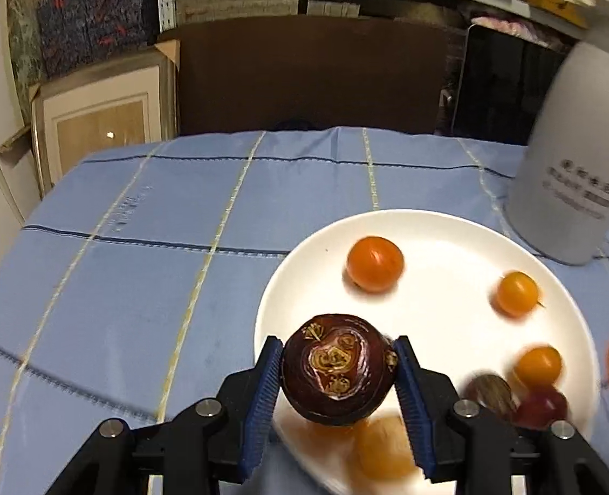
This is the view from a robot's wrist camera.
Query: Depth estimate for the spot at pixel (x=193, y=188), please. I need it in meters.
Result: 0.382 m.
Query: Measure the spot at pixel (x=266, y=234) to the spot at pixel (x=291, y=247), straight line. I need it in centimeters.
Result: 3.2 cm.
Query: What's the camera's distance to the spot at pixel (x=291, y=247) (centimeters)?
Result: 30.8 cm.
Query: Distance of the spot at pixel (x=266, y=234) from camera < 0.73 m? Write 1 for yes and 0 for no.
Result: 1
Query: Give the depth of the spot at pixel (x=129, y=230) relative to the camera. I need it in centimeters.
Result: 33.0 cm.
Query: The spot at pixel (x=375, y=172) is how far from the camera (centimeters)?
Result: 40.2 cm.
